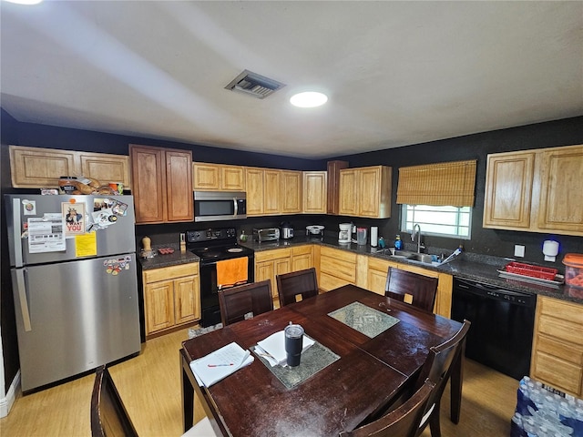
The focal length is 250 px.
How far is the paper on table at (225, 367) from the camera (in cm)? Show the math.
Edges: (194, 377), (248, 350)
Physical size ≈ 30.6 cm
Apparent size = √((248 − 194)² + (377 − 350)²) = 60 px
Depth = focal length × physical size ÷ apparent size = 250 × 30.6 ÷ 60 = 127.5 cm
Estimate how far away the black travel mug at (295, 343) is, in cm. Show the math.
Edges: (294, 324), (294, 367)
Physical size ≈ 21.6 cm
Apparent size = 367 − 324 = 43 px
Depth = focal length × physical size ÷ apparent size = 250 × 21.6 ÷ 43 = 125.6 cm
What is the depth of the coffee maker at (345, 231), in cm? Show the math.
Edges: (345, 223), (345, 243)
Physical size ≈ 33.8 cm
Apparent size = 243 − 223 = 20 px
Depth = focal length × physical size ÷ apparent size = 250 × 33.8 ÷ 20 = 422.5 cm
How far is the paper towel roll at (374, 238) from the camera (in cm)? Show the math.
Edges: (374, 226), (374, 247)
Physical size ≈ 32.6 cm
Apparent size = 247 − 226 = 21 px
Depth = focal length × physical size ÷ apparent size = 250 × 32.6 ÷ 21 = 388.1 cm
